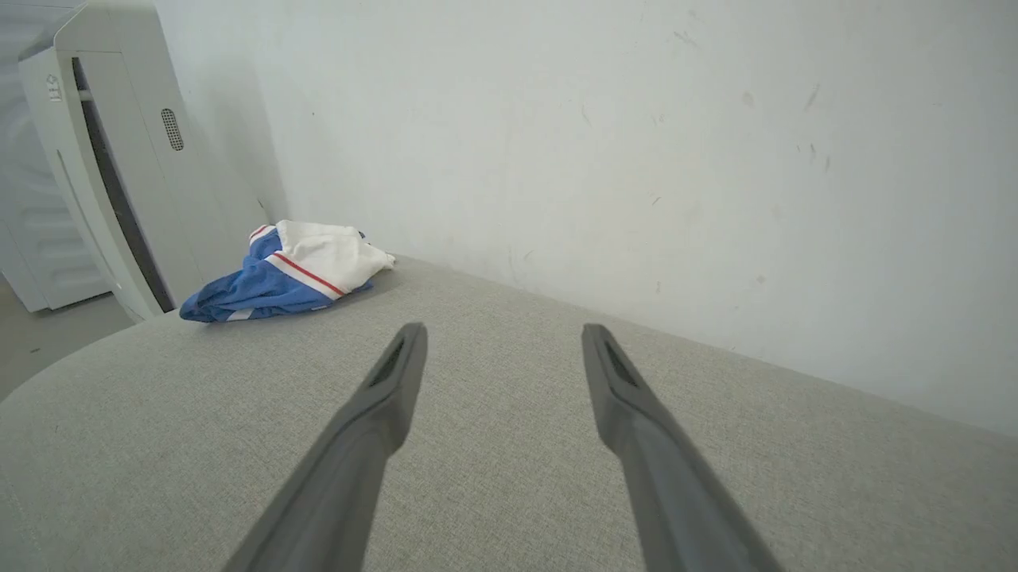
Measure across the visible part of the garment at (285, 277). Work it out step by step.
True size ~ 10.9 cm
Opposite edges: (278, 222), (290, 313)
Size in the image = sqrt((290 - 278)**2 + (313 - 222)**2) = 92 px
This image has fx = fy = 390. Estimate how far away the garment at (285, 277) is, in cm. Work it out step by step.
Depth = focal length * true size / size in the image = 390 * 10.9 / 92 = 46.2 cm
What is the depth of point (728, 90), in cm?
43.9
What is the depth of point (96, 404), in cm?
33.3
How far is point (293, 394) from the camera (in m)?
0.323
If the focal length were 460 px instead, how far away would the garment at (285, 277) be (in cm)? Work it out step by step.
Depth = focal length * true size / size in the image = 460 * 10.9 / 92 = 54.5 cm
